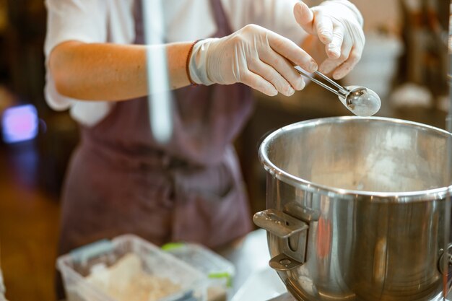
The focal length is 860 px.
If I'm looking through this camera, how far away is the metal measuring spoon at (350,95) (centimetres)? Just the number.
114.1
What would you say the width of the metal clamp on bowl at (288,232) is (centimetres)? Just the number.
7.6
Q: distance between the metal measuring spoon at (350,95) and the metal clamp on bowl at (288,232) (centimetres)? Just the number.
22.7
